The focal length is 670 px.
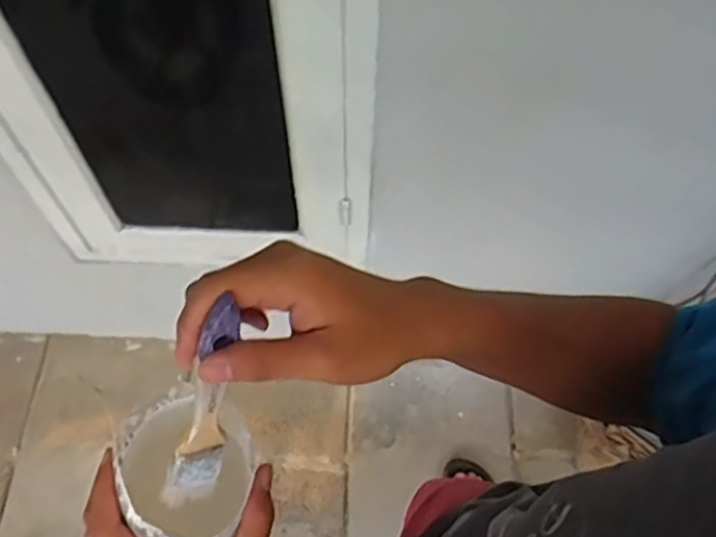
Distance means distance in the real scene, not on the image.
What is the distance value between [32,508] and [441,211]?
1.205m

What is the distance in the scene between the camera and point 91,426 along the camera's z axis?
5.517 ft

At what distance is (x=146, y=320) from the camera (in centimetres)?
170.8

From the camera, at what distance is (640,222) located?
1.275 meters

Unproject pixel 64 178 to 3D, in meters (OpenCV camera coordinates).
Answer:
(-0.516, -0.158, 1.159)

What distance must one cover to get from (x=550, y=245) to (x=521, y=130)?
1.092 ft

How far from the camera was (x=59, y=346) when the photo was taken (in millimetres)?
1800

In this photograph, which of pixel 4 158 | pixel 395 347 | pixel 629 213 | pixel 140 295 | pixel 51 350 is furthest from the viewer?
pixel 51 350

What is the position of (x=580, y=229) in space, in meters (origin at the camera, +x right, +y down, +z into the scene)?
(0.435, -0.077, 1.339)

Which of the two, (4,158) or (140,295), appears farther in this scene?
(140,295)

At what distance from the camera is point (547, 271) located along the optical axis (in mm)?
1464

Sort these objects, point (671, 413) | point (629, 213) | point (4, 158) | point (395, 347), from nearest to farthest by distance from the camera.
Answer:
point (395, 347), point (671, 413), point (4, 158), point (629, 213)

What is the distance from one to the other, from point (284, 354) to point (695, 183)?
40.30 inches

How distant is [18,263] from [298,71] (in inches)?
35.81

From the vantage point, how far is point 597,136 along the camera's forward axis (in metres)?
1.093

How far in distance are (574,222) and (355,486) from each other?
82.2cm

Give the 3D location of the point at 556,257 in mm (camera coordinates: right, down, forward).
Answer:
(414, -24, 1429)

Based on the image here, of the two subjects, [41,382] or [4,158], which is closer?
[4,158]

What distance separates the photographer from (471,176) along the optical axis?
4.143ft

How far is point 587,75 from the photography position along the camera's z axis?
97.0 centimetres

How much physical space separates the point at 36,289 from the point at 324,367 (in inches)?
56.52

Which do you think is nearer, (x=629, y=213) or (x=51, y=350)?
(x=629, y=213)

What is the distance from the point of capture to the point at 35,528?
160.6cm
